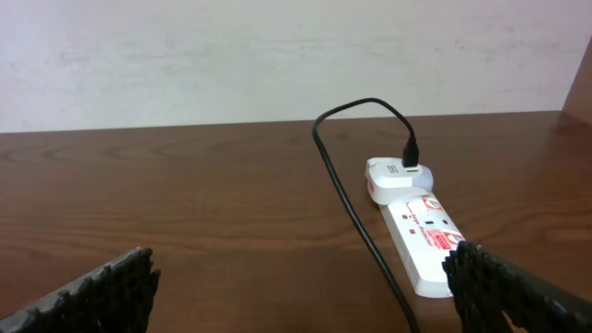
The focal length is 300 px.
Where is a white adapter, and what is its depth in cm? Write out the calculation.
Location: (426, 235)
Endpoints: (391, 236), (444, 211)
Apparent span = √((444 − 391)² + (236 − 211)²) = 59 px
Actual span ≈ 6.3 cm
Distance = focal length × actual span ÷ apparent span = 300 × 6.3 ÷ 59 = 32.0 cm
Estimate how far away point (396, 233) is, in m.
0.312
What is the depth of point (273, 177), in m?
0.437
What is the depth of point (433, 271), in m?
0.259
